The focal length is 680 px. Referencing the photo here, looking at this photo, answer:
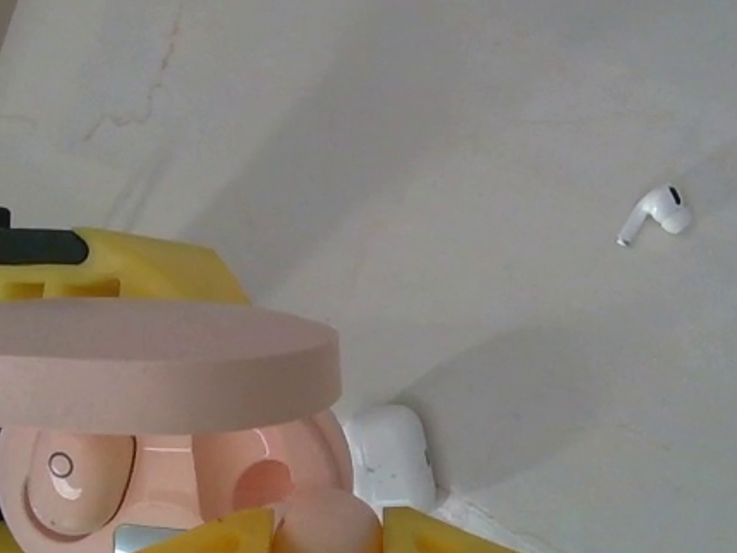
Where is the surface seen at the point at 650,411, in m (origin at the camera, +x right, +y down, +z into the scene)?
(0.126, 0.061, 0.308)

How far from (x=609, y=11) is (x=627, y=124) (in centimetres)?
5.6

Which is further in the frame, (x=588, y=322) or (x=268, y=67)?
(x=268, y=67)

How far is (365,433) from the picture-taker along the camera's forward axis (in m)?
0.351

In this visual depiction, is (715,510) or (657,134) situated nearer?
(715,510)

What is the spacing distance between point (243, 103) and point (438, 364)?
0.693ft

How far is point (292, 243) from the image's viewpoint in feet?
1.337

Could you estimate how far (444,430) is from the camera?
353mm

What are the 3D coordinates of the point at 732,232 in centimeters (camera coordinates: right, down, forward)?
(15.5, -1.8, 29.9)

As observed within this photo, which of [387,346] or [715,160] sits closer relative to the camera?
[715,160]

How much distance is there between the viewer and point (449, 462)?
1.147ft

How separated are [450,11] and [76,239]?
0.306m

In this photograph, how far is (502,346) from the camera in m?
0.342

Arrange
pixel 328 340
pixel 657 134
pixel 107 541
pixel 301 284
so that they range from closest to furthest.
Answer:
1. pixel 328 340
2. pixel 107 541
3. pixel 657 134
4. pixel 301 284

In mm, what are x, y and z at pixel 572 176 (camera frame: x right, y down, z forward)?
(98, -48, 333)

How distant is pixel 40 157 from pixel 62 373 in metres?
0.530

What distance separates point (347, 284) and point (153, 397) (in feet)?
1.049

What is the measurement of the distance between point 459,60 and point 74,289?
295mm

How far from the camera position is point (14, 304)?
9.3cm

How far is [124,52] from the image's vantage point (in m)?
0.492

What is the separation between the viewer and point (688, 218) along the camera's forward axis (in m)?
0.305

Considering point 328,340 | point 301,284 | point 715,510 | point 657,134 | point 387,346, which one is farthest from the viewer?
point 301,284

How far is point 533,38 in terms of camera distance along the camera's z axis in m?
0.348
